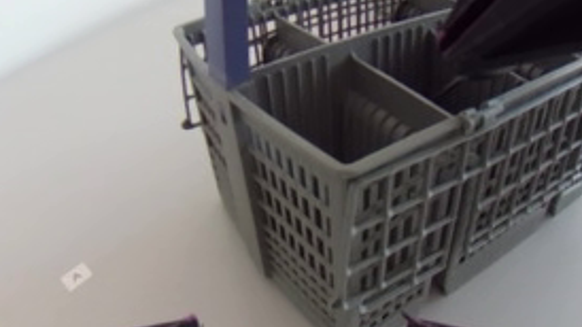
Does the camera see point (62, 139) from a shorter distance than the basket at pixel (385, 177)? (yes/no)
No.
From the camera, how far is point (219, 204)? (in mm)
About 307 millimeters.
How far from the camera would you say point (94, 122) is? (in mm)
About 407 millimeters.
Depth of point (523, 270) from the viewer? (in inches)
About 9.6 inches.
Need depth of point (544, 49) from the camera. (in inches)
About 4.8 inches.
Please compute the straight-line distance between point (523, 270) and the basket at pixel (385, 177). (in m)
About 0.147 meters.
